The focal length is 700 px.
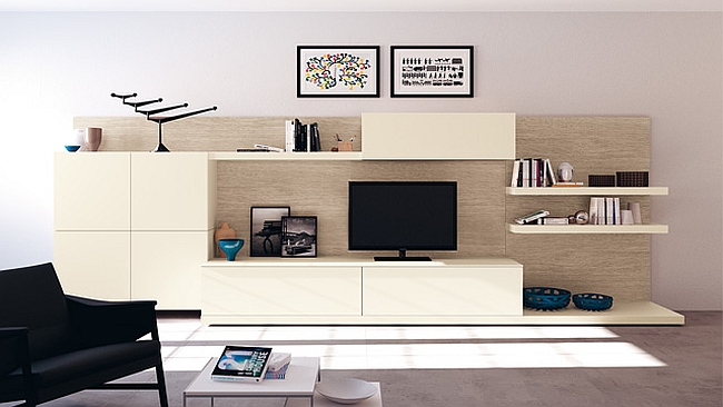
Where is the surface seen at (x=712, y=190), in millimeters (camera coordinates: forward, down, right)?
(6020, -110, 3006)

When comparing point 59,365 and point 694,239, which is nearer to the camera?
point 59,365

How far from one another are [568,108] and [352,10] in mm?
2025

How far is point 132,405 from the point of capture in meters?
3.52

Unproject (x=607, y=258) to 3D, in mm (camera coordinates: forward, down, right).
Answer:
(5988, 469, 2099)

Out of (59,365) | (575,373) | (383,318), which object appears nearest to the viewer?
(59,365)

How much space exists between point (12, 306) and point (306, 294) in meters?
2.42

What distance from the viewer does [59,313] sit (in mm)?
3557

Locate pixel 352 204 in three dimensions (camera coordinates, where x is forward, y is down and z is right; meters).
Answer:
(5.81, 0.00, -0.08)

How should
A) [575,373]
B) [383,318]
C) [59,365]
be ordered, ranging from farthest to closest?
1. [383,318]
2. [575,373]
3. [59,365]

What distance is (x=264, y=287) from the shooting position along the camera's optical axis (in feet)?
17.8

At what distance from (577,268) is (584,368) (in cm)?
191

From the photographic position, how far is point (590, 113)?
6.00m

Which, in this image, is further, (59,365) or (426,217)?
(426,217)

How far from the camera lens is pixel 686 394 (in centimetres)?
369

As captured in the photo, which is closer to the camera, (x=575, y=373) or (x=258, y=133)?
(x=575, y=373)

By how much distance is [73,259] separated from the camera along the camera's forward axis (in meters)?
5.50

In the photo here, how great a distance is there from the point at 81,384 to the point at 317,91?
350 centimetres

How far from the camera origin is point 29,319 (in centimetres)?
341

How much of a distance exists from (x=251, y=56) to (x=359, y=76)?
3.08 feet

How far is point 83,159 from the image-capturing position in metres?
5.53

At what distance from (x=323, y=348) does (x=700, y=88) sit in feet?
12.9

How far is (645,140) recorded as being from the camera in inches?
234
